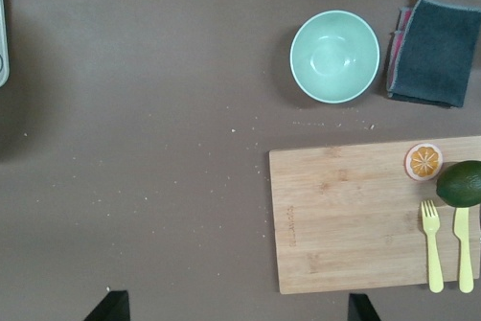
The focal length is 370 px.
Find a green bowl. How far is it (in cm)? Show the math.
Location: (334, 57)
Edge pixels: (334, 11), (334, 103)
Span in the image = 103 − 11 = 92 px
Actual span ≈ 12.3 cm
Distance = focal length × actual span / span in the image = 370 × 12.3 / 92 = 49.5 cm
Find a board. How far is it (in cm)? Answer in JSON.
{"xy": [360, 214], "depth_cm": 57.7}
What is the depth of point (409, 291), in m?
0.62
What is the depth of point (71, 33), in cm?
53.6
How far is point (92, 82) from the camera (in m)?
0.55
